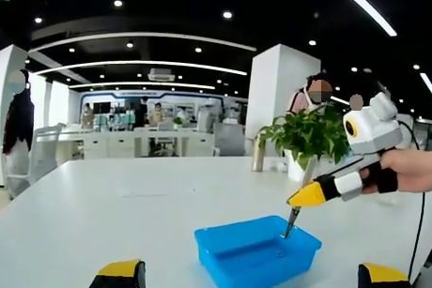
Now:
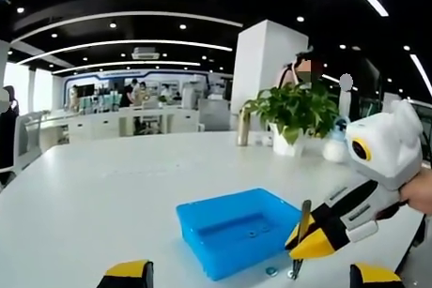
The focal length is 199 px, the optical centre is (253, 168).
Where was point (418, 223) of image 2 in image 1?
[431, 244]
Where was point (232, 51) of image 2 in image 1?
[246, 75]
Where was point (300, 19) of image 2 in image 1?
[312, 42]
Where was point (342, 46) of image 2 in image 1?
[353, 69]
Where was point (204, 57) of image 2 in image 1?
[219, 81]
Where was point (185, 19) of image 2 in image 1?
[200, 42]
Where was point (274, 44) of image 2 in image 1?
[288, 69]
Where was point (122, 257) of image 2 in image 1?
hidden
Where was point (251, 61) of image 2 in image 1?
[265, 86]
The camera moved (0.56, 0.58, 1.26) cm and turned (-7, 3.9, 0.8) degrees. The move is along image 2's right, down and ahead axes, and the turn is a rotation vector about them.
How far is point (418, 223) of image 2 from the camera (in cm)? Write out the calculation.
In image 1: (431, 244)
Lens distortion: too large to triangulate
Depth by eye ≈ 36.7 cm
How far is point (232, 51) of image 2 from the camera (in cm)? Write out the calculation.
In image 1: (246, 75)
Lens distortion: too large to triangulate
Depth by eye ≈ 438.8 cm
